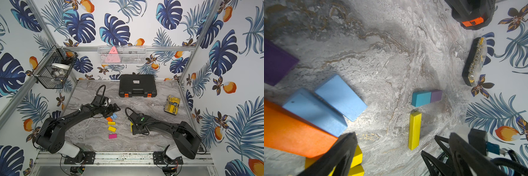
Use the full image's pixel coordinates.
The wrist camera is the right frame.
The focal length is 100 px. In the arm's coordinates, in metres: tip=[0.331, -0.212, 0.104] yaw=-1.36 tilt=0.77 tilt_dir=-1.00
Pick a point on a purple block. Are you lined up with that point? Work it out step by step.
Purple block: pixel (436, 95)
Going straight down, the gripper lands at: (365, 106)
Error right in the picture ~ 0.198 m
Error up in the picture ~ -0.026 m, after correcting for the viewing angle (in raw pixels, the point is above the landing spot)
Picture right, in the arm's axes = (cos(yaw), sin(yaw)) = (cos(-1.36), sin(-1.36)) = (0.209, -0.978)
Picture up, in the arm's axes = (-sin(yaw), cos(yaw)) = (0.978, 0.209)
Move = error right * picture right + error up * picture up = 0.198 * (0.209, -0.978) + (-0.026) * (0.978, 0.209) = (0.016, -0.199) m
Target = tip + move = (0.331, -0.212) + (0.016, -0.199) = (0.347, -0.411) m
Distance to move = sqrt(0.016**2 + (-0.199)**2) = 0.200 m
Lined up (within 0.02 m)? 0.200 >= 0.02, so no
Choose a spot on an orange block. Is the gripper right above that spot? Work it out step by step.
Orange block: pixel (294, 129)
Going straight down, the gripper lands at: (365, 106)
Error right in the picture ~ -0.077 m
Error up in the picture ~ 0.005 m, after correcting for the viewing angle (in raw pixels, the point is below the landing spot)
Picture right, in the arm's axes = (cos(yaw), sin(yaw)) = (cos(-1.36), sin(-1.36)) = (0.209, -0.978)
Picture up, in the arm's axes = (-sin(yaw), cos(yaw)) = (0.978, 0.209)
Move = error right * picture right + error up * picture up = -0.077 * (0.209, -0.978) + 0.005 * (0.978, 0.209) = (-0.011, 0.076) m
Target = tip + move = (0.331, -0.212) + (-0.011, 0.076) = (0.320, -0.136) m
Distance to move = sqrt((-0.011)**2 + 0.076**2) = 0.077 m
Lined up (within 0.02 m)? 0.077 >= 0.02, so no
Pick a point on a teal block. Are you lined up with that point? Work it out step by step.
Teal block: pixel (421, 99)
Going straight down, the gripper lands at: (365, 106)
Error right in the picture ~ 0.127 m
Error up in the picture ~ -0.017 m, after correcting for the viewing angle (in raw pixels, the point is above the landing spot)
Picture right, in the arm's axes = (cos(yaw), sin(yaw)) = (cos(-1.36), sin(-1.36)) = (0.209, -0.978)
Picture up, in the arm's axes = (-sin(yaw), cos(yaw)) = (0.978, 0.209)
Move = error right * picture right + error up * picture up = 0.127 * (0.209, -0.978) + (-0.017) * (0.978, 0.209) = (0.010, -0.128) m
Target = tip + move = (0.331, -0.212) + (0.010, -0.128) = (0.341, -0.340) m
Distance to move = sqrt(0.010**2 + (-0.128)**2) = 0.128 m
Lined up (within 0.02 m)? 0.128 >= 0.02, so no
